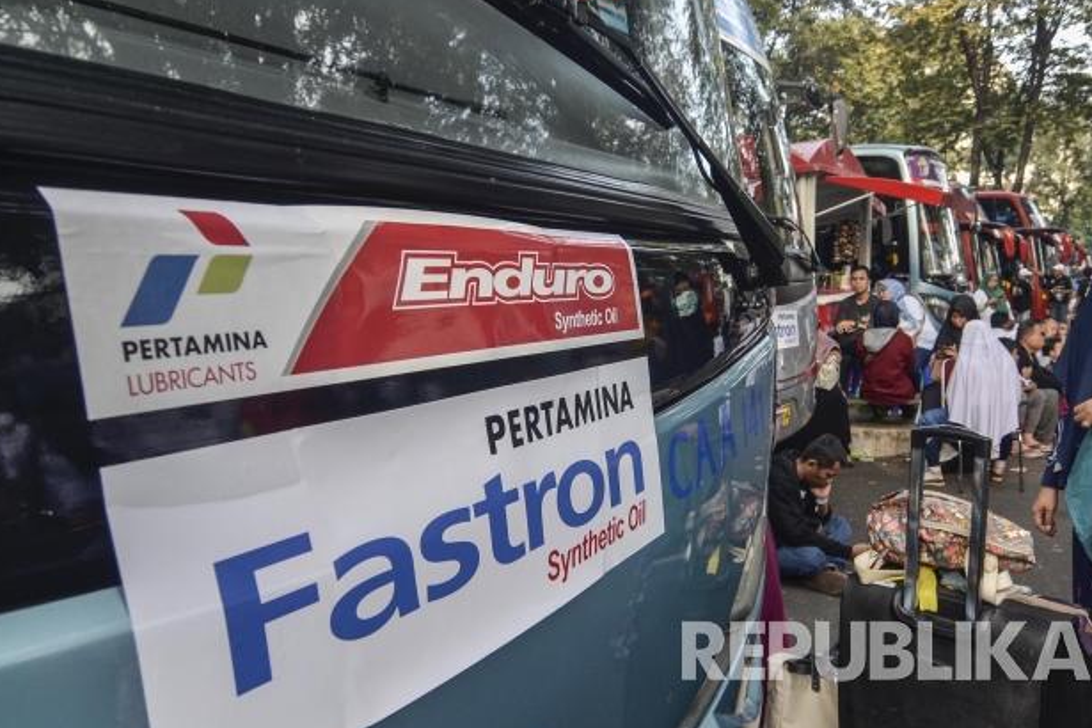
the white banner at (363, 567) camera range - 1.227 meters
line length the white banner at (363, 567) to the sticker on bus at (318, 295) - 0.337 meters
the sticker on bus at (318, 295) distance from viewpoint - 1.208 meters
